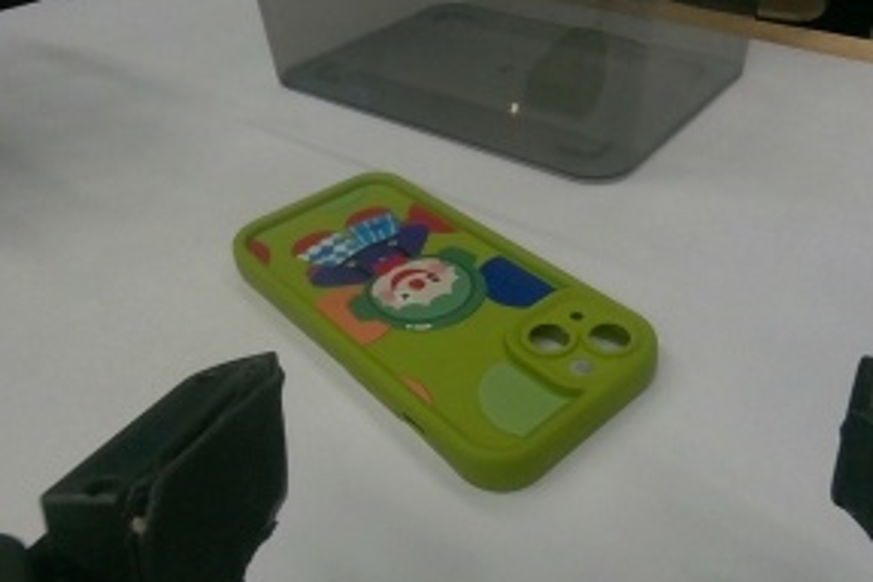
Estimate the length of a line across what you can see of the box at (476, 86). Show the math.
Physical size ≈ 24.0 cm
Endpoints: (286, 86), (729, 86)
Size in pixels = 729 − 286 = 443 px
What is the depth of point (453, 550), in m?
0.164
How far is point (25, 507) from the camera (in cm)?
17.7
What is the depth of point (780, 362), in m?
0.206
